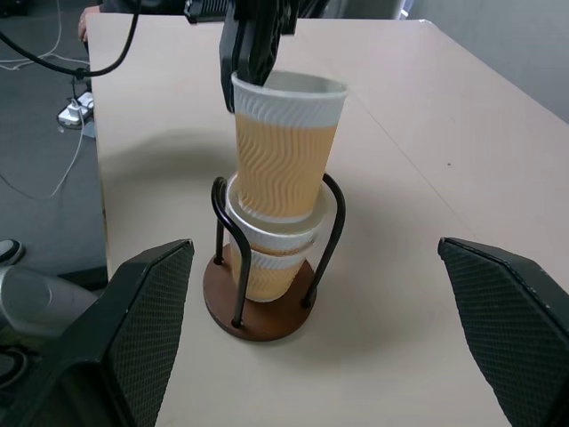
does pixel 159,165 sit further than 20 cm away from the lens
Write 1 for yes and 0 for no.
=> 1
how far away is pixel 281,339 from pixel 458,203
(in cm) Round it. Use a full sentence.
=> Measured point to point, pixel 458,203 and pixel 281,339 are 30 cm apart.
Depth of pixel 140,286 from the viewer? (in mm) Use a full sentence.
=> From where the picture was taken, pixel 140,286 is about 70 mm away.
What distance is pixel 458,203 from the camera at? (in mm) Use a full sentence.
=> Pixel 458,203 lies at roughly 448 mm from the camera.
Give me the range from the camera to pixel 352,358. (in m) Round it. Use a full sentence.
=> Measured from the camera, pixel 352,358 is 0.29 m away.
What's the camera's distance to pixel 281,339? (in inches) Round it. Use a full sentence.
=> From where the picture was taken, pixel 281,339 is about 12 in away.
